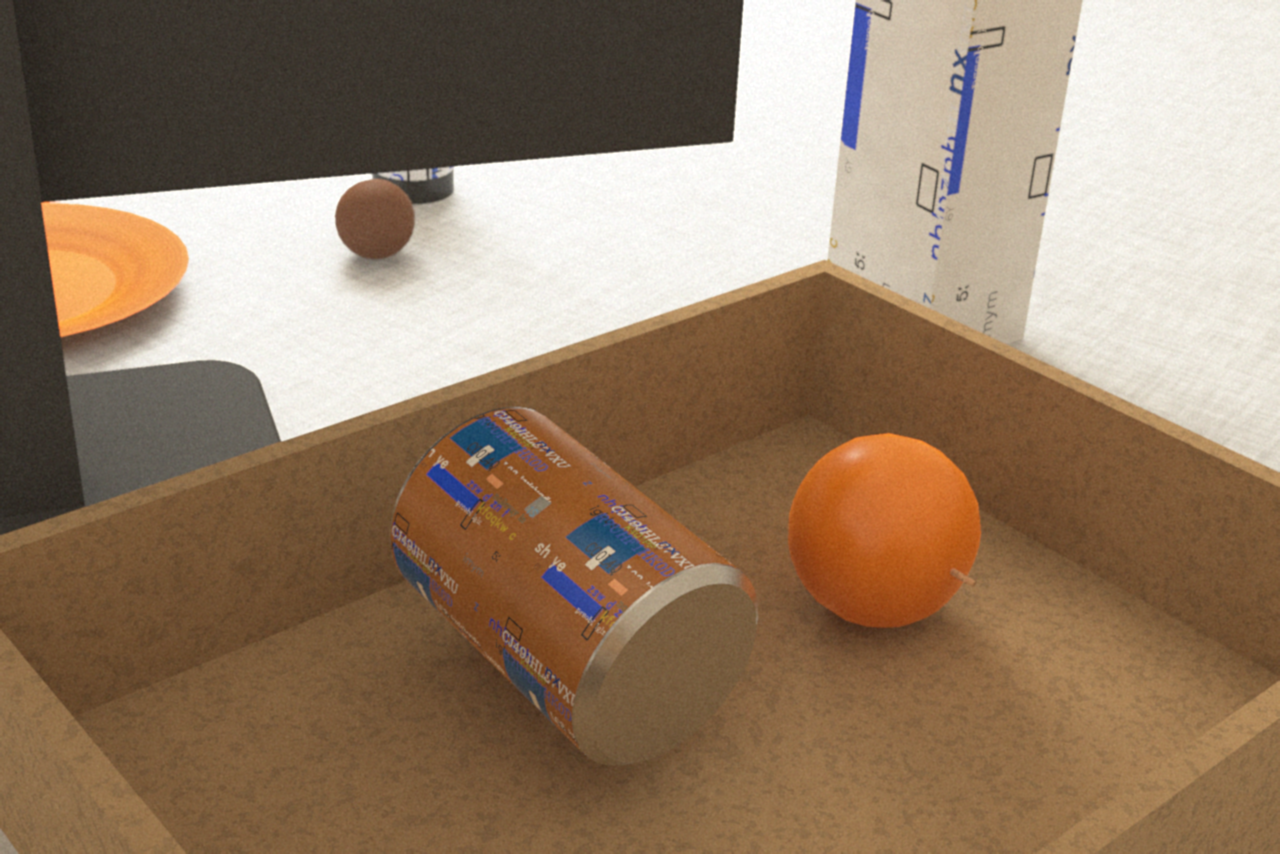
how far is the spot at pixel [1122, 590] from the can @ [574, 584] in real life
I need it in cm.
around 25.8 cm
Find the real distance, not the image one, between the spot at pixel [1251, 23] and the spot at pixel [33, 364]. I need it in cm.
around 110.6 cm
Please report the distance between the lens and the spot at pixel [719, 759]. I need it in cm.
around 55.4 cm
